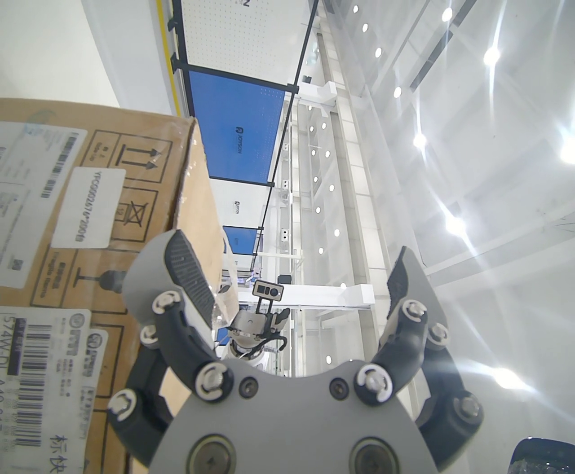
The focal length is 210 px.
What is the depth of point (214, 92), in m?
2.061
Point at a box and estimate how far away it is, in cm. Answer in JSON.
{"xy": [60, 257], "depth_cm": 10.4}
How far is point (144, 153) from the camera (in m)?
0.133
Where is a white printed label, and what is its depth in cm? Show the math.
Location: (88, 208)
Edge pixels: (63, 202), (115, 214)
Size in the image = √((115 - 63)² + (214 - 202)²) = 53 px
Actual size ≈ 3.0 cm
Distance = focal length · actual size / size in the image = 210 · 3.0 / 53 = 11.9 cm
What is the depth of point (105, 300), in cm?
10.3
